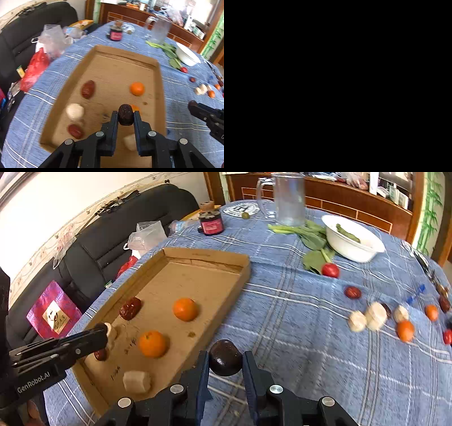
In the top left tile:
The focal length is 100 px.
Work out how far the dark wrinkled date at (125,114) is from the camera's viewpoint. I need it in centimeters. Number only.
11

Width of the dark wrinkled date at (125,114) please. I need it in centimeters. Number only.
2

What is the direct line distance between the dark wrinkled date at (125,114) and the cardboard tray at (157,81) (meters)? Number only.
0.19

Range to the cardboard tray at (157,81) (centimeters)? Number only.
27

